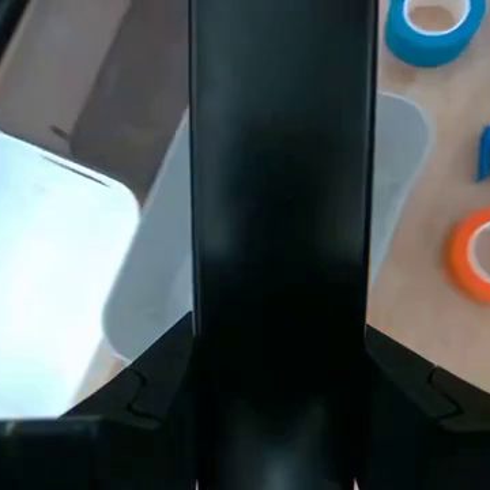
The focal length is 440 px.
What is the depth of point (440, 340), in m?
0.289
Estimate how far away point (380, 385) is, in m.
0.074
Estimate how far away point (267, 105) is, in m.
0.072
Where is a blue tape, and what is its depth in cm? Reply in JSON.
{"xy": [423, 49], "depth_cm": 30.6}
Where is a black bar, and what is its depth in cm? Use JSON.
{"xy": [283, 52], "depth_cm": 7.1}
